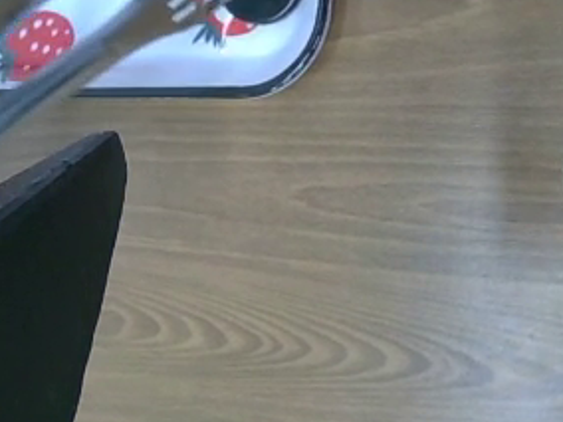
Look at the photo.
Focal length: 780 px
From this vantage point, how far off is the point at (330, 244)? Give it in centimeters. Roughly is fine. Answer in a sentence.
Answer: The distance from the camera to the point at (330, 244) is 38 cm.
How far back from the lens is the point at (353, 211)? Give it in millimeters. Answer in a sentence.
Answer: In camera coordinates, the point at (353, 211) has a depth of 378 mm.
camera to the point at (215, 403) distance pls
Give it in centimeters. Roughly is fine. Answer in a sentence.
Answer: The camera sees the point at (215, 403) at a depth of 42 cm.
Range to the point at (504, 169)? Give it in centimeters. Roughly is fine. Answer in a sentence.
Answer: From the viewpoint of this photo, the point at (504, 169) is 34 cm away.
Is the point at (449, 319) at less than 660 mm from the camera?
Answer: Yes
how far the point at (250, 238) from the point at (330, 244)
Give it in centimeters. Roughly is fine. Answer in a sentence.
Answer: The real-world distance between the point at (250, 238) and the point at (330, 244) is approximately 4 cm.
